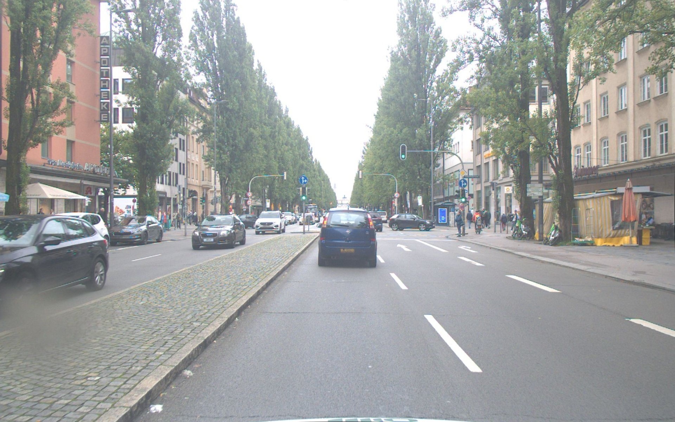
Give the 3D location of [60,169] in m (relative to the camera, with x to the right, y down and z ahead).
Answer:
(-20.53, -2.62, 41.28)

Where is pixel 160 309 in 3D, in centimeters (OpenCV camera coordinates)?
(-255, 136, 793)

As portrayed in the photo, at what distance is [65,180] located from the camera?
129 feet

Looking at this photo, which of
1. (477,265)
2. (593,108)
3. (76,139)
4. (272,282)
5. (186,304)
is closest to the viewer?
(186,304)

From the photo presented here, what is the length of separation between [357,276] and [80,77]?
38610 millimetres

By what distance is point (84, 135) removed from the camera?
147 ft

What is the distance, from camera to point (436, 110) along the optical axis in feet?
247

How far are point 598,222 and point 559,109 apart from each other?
5.44 m

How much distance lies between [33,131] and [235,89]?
47.4 m

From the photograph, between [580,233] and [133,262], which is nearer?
[133,262]

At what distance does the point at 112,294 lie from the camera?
10457 mm

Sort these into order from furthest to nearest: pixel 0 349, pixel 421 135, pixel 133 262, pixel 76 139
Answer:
pixel 421 135
pixel 76 139
pixel 133 262
pixel 0 349

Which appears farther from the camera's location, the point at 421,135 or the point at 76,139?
the point at 421,135

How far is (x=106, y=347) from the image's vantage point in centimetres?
560

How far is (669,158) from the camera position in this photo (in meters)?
30.5

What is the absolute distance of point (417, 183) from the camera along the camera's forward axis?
7487 cm

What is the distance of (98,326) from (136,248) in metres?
20.3

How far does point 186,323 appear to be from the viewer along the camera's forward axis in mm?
6933

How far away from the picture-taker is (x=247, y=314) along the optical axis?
327 inches

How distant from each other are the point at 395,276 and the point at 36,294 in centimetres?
759

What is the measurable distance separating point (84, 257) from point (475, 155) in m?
70.1

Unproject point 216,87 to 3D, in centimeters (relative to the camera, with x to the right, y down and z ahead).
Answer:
(-1641, -1484, 7355)

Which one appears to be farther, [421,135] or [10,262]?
[421,135]
